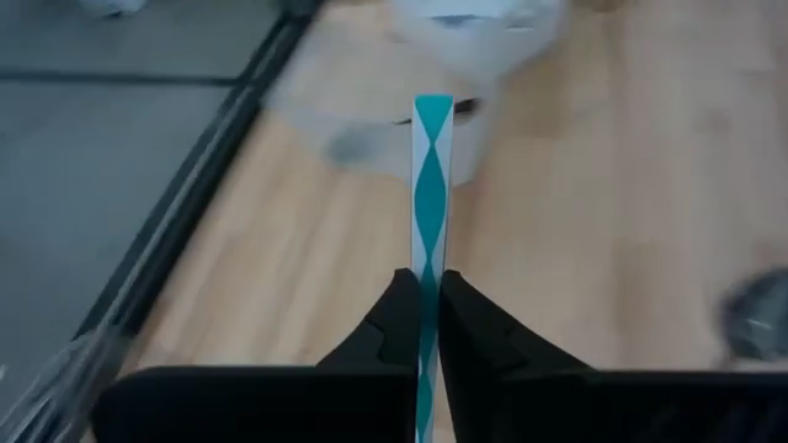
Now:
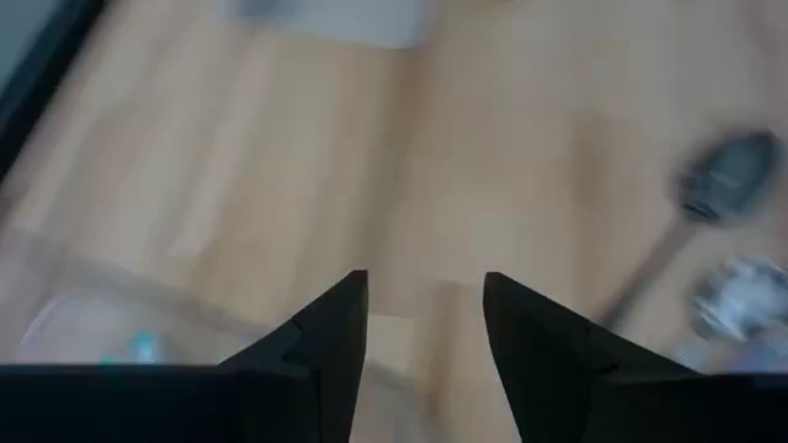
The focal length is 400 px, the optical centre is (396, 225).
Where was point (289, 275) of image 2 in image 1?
hidden
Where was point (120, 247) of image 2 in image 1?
[234, 350]
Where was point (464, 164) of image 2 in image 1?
[511, 293]
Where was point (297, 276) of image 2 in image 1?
hidden
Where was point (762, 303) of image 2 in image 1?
out of view
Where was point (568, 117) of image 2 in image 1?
[608, 250]
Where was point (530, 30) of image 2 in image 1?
[574, 167]
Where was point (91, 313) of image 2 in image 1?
hidden
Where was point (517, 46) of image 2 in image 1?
[562, 182]
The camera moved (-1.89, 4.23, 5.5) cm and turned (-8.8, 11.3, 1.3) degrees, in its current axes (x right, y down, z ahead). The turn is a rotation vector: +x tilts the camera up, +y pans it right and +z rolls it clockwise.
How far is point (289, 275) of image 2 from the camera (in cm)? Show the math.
Same point in image 1: hidden, so can't triangulate
Estimated depth ≈ 23.5 cm
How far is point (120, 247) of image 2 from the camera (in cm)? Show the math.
Same point in image 1: (234, 350)
Lens distortion: small
Without the rotation = (234, 350) rotated by (8.8, -11.3, -1.3) degrees = (144, 299)
Parallax in y = 299 − 247 = 52 px
Pixels from centre = 299 − 225 = 74 px
Depth = (focal length × move down − pixels from centre × move ahead) ÷ parallax = (400 × 4.23 − 74 × 5.5) ÷ 52 = (1692 − 407) ÷ 52 = 1285 ÷ 52 = 24.7 cm
